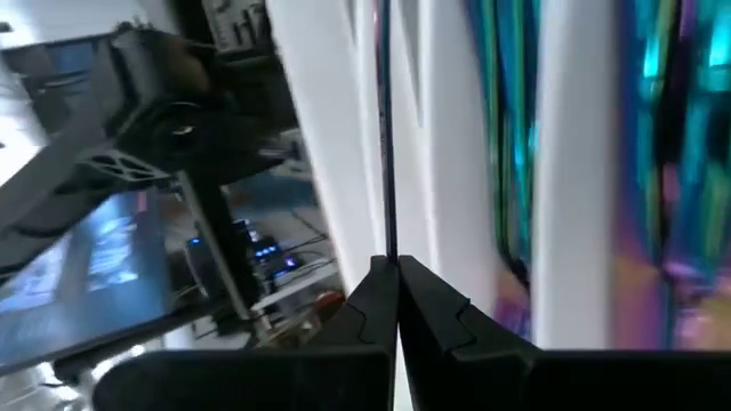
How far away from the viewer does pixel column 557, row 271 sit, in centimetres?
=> Estimated at 13.8 cm.
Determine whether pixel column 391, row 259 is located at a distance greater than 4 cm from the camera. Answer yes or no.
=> yes
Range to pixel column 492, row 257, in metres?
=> Estimated at 0.195 m.
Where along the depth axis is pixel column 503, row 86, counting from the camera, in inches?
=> Somewhere near 5.8 in.
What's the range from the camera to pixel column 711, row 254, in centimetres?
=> The camera is 10.2 cm from pixel column 711, row 254.
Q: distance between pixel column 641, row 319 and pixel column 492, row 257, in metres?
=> They're about 0.076 m apart.
